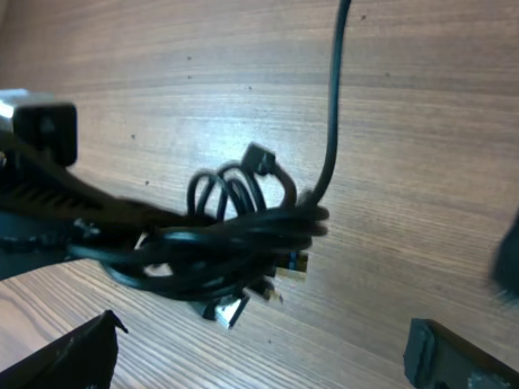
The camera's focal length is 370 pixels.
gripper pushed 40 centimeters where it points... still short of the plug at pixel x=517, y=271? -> No
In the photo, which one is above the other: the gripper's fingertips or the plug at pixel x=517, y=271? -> The plug at pixel x=517, y=271
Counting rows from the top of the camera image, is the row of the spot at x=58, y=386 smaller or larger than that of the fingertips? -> Larger
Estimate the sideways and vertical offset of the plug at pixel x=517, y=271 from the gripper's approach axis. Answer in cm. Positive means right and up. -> [18.5, -8.8]
